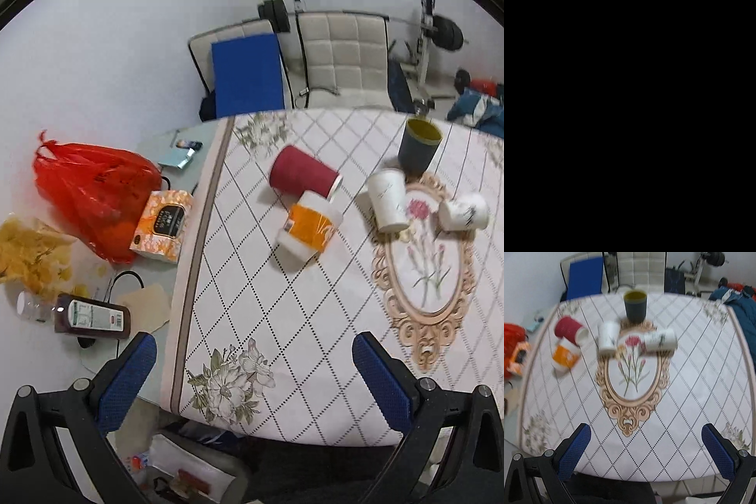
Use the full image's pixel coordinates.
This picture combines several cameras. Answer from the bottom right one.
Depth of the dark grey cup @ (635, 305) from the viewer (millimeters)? 361mm
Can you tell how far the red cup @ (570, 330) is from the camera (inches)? 15.0in
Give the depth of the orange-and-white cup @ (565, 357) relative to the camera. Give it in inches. 14.1in
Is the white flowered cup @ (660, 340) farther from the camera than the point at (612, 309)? no
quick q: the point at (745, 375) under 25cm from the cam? no
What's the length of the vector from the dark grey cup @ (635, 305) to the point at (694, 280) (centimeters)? 203.6cm
